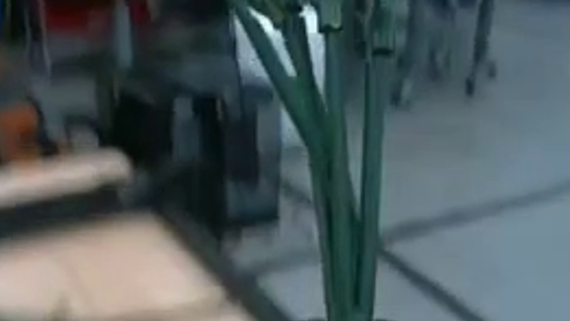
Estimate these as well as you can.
Operator: Looking at this photo, what's the depth of the surface at (x=540, y=1)? In feet, please.
Robot: Roughly 20.9 ft.
Operator: Need to know if the surface at (x=499, y=223) is further from the camera than the surface at (x=16, y=123).
Robot: yep
Operator: How far from the surface at (x=110, y=105) is the surface at (x=16, y=123)? In feet, please.
Robot: 1.4 ft
Operator: Guess how far the surface at (x=12, y=263) is from the lens. In feet, please.
Robot: The surface at (x=12, y=263) sits about 2.2 ft away.
Operator: The surface at (x=110, y=105) is how far from the camera? In feet, please.
Robot: Its depth is about 8.1 ft.
Operator: Distance between the surface at (x=499, y=223) and the surface at (x=12, y=263) please
In feet, please.
Robot: roughly 7.3 ft
